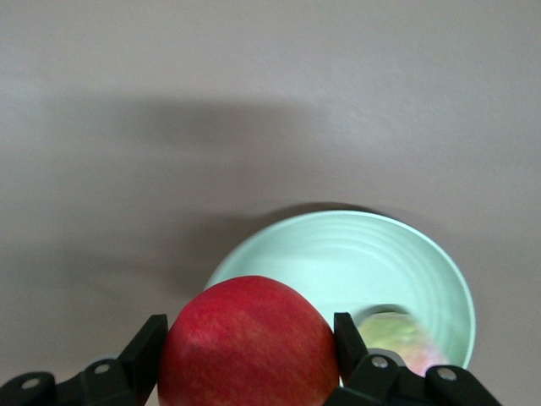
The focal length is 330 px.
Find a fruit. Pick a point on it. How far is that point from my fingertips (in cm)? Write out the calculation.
Where the fingertips would meet: at (251, 323), depth ≈ 16.4 cm
Fruit: at (248, 342), depth ≈ 12.1 cm
Ahead = object depth − fingertip depth = 12.1 − 16.4 = -4.3 cm
Right of the fingertips ≈ 0.2 cm
Down from the fingertips ≈ -0.8 cm
Total distance = √(ahead² + right² + down²) = √((-4.3)² + 0.2² + (-0.8)²) = 4.4 cm
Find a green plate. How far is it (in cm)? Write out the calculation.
Location: (353, 262)
Opposite edges: (250, 237), (472, 307)
Span in the image = √((472 − 250)² + (307 − 237)²) = 233 px
Real span ≈ 18.9 cm
Distance from the camera = focal length × real span / span in the image = 330 × 18.9 / 233 = 26.8 cm
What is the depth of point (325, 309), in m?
0.283
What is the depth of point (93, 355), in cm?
30.5
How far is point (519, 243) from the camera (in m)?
0.273
